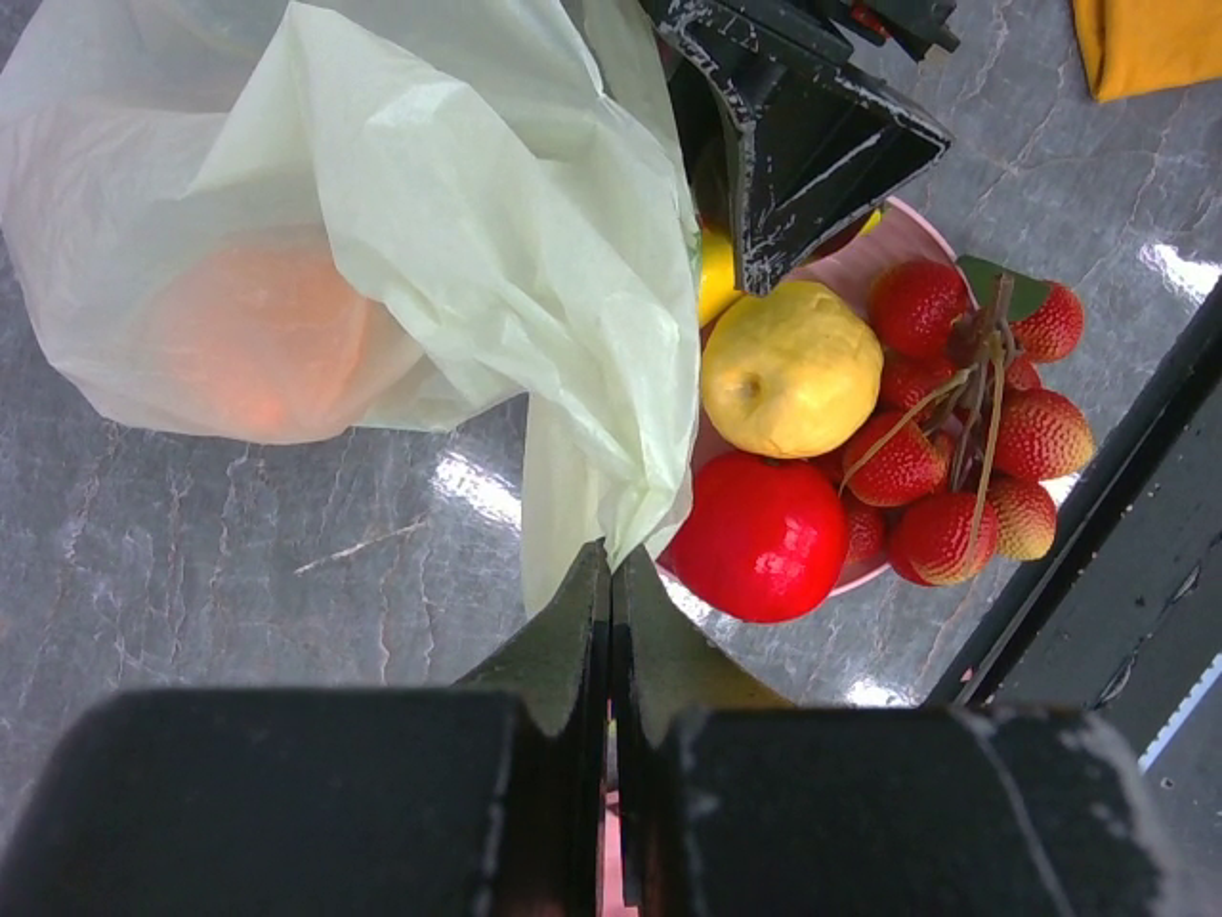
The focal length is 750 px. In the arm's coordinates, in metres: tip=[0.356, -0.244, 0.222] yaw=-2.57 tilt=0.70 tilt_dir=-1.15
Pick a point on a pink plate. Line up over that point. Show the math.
Pink plate: pixel (902, 237)
Spot straight below the gripper: (563, 417)
Gap right in the picture ≈ 0.156 m
Gap up in the picture ≈ 0.082 m
Picture right, in the arm's axes = (cos(yaw), sin(yaw)) = (cos(-2.57), sin(-2.57)) = (-0.841, -0.541)
Picture up, in the arm's axes = (-sin(yaw), cos(yaw)) = (0.541, -0.841)
Move = gap right · picture right + gap up · picture up = 0.156 · (-0.841, -0.541) + 0.082 · (0.541, -0.841) = (-0.087, -0.153) m
Goal = tip + move = (0.356, -0.244) + (-0.087, -0.153) = (0.269, -0.397) m
Distance to move = √((-0.087)² + (-0.153)²) = 0.176 m
Lined up to begin with (within 0.02 m)? 0.176 ≥ 0.02, so no
